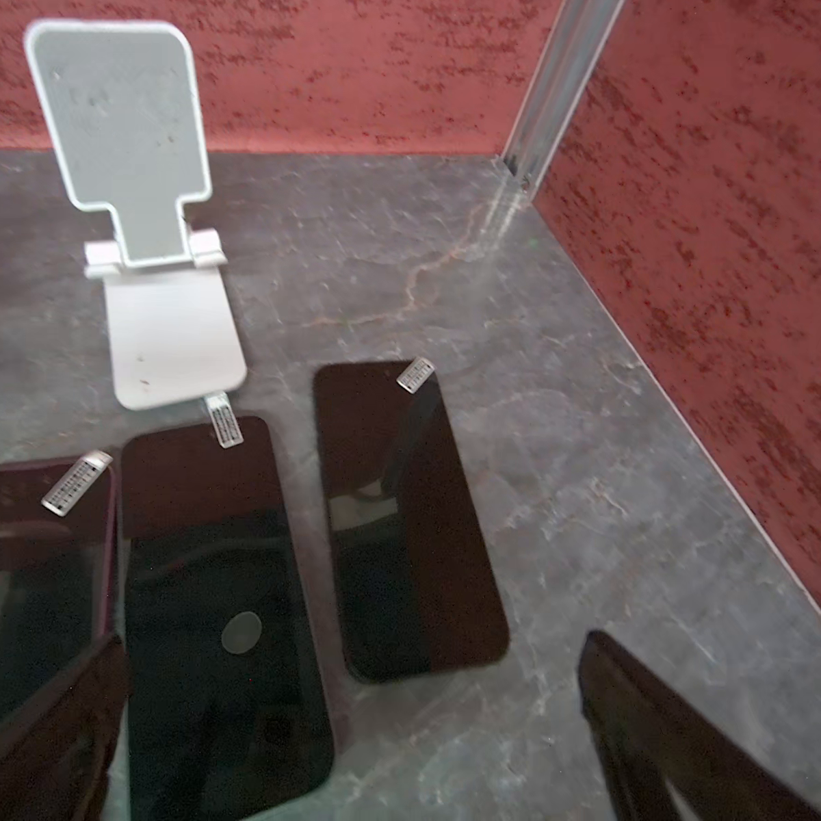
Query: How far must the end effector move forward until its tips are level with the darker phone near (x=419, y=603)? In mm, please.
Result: approximately 80 mm
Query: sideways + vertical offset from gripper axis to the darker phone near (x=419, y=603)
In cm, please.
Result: right: 3.1 cm, then down: 7.3 cm
